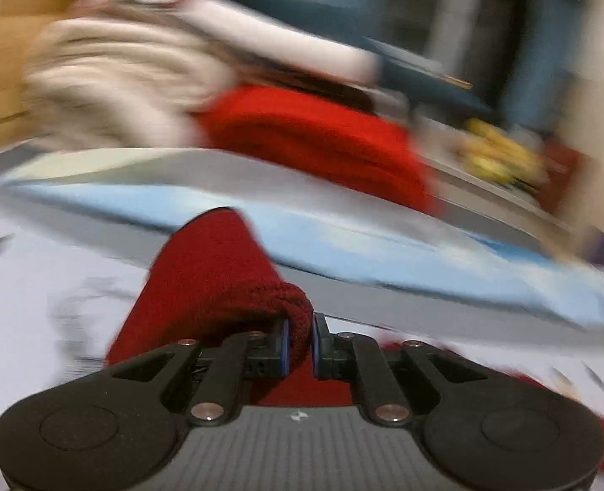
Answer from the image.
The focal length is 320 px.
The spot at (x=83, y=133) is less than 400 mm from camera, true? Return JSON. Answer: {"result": false}
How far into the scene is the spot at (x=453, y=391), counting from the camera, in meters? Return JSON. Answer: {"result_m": 0.064}
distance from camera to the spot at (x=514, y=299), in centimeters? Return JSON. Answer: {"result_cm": 62.7}
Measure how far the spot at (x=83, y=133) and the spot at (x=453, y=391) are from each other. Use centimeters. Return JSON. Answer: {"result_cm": 87.9}
